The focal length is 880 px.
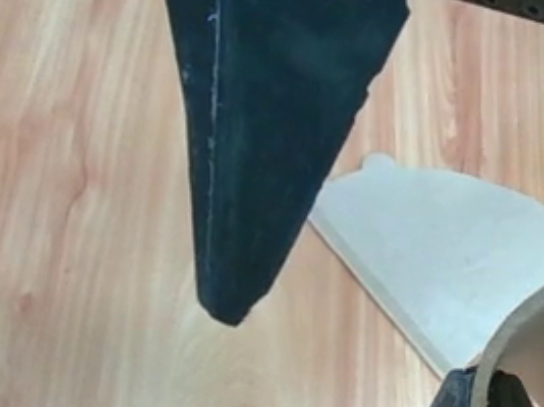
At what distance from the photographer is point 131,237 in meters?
0.42

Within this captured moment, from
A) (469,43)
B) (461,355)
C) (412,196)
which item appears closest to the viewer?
(461,355)

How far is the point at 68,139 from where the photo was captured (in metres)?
0.44

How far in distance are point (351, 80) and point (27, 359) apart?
0.838 ft

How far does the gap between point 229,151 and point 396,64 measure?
0.35m

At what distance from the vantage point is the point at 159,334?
0.40 m

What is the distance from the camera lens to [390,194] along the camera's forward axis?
44.7 cm

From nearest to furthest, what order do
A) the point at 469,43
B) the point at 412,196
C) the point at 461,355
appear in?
the point at 461,355
the point at 412,196
the point at 469,43

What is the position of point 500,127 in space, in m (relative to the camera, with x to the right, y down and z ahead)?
(0.125, -0.043, 0.478)

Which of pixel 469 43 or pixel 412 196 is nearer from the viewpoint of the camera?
pixel 412 196

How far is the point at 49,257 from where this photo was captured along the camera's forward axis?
1.344 ft

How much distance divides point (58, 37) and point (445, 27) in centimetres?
20.1

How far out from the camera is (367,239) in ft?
1.42

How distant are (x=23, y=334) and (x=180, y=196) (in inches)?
3.61

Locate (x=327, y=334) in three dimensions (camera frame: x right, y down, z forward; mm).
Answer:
(26, 61, 410)

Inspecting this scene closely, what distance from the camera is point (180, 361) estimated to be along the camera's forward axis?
0.40 m

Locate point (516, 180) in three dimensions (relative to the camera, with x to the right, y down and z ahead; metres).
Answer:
(0.131, -0.014, 0.465)

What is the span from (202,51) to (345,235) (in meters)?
0.29

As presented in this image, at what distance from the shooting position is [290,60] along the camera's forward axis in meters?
0.16

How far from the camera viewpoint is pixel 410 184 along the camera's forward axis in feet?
1.48

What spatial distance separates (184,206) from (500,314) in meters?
0.16

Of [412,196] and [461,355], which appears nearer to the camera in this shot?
[461,355]
